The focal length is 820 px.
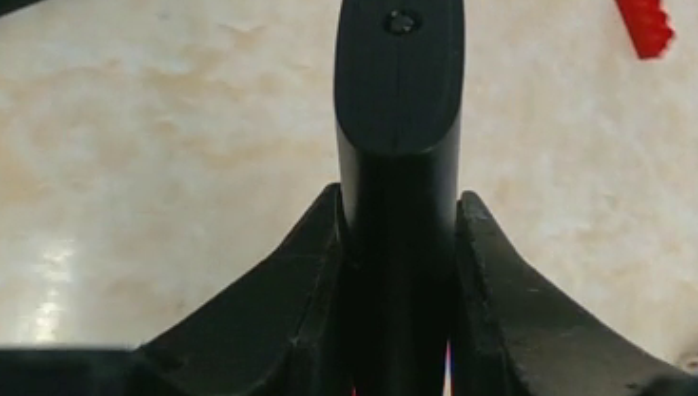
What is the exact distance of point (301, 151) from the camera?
42.5cm

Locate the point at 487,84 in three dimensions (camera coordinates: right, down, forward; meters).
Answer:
(0.091, -0.074, 0.525)

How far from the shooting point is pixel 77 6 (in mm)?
345

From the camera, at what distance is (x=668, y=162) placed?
0.690m

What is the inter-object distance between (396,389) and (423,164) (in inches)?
1.80

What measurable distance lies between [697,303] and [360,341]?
675 mm

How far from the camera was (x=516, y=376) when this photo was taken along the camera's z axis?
77 mm

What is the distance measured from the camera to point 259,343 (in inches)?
3.38

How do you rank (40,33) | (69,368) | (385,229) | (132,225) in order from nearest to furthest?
(69,368)
(385,229)
(40,33)
(132,225)

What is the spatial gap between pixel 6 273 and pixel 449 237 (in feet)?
0.875

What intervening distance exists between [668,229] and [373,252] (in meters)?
0.641

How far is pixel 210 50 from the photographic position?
15.29 inches

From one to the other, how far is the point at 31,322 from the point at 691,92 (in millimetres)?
594

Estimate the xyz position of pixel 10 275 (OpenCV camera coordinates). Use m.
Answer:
(-0.131, 0.029, 0.332)

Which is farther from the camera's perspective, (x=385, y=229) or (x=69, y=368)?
(x=385, y=229)

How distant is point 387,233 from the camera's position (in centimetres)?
10.3

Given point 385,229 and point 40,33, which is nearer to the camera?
point 385,229

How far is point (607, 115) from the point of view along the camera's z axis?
2.046 feet

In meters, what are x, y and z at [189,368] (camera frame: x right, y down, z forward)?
(-0.014, 0.015, 0.077)

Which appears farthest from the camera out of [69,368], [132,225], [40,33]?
[132,225]

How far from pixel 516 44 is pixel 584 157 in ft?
0.363

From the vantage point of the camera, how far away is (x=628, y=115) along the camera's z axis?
0.645 meters
